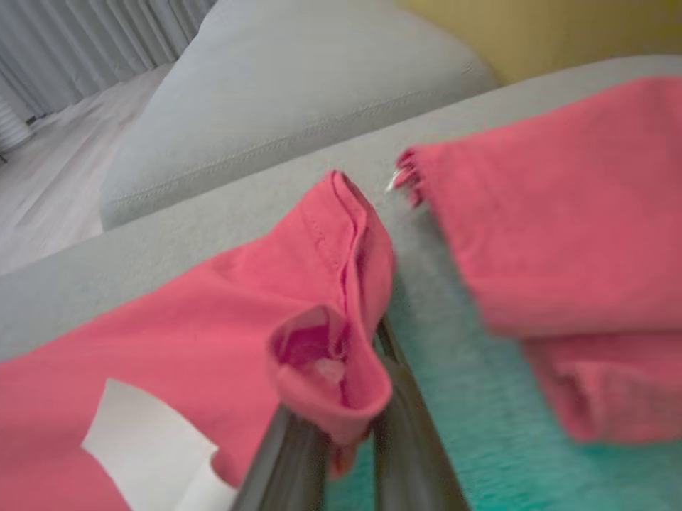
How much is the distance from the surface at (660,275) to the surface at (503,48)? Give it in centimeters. Around 46 cm.
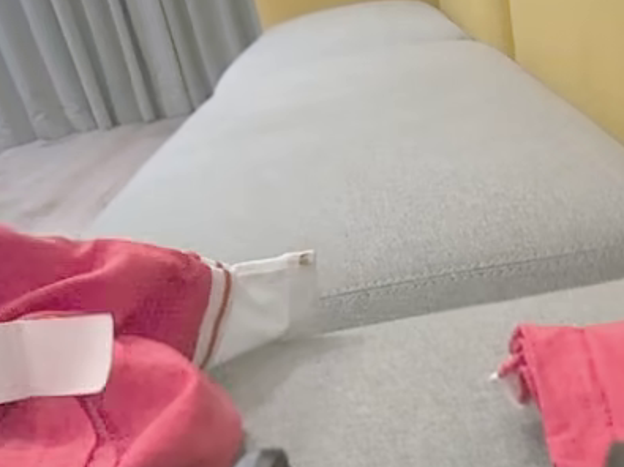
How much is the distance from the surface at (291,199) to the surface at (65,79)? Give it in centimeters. Around 331 cm.
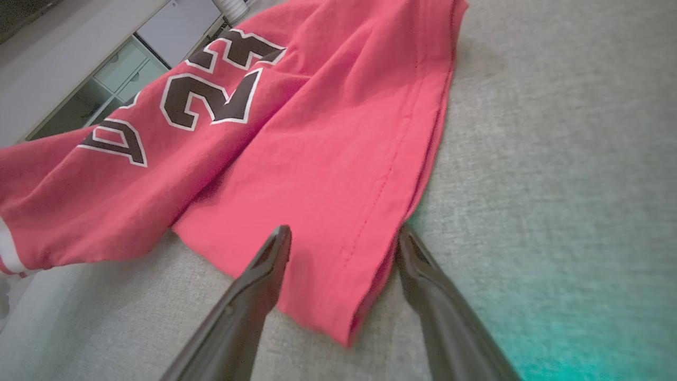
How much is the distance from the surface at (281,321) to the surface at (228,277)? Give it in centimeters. Around 4 cm.
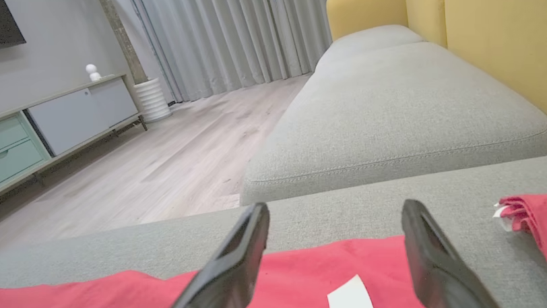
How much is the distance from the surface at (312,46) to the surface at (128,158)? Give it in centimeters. Around 212 cm.
